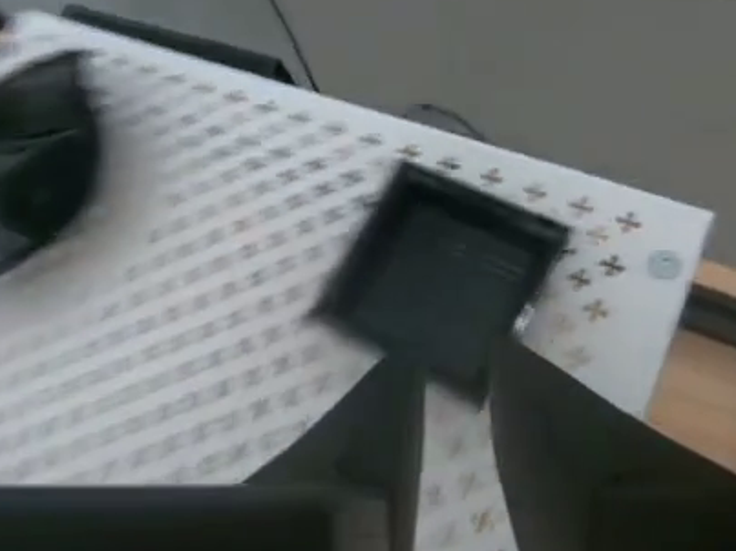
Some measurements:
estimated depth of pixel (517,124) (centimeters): 125.2
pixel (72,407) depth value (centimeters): 21.9
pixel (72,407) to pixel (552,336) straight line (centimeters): 16.9
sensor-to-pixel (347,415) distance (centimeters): 7.4
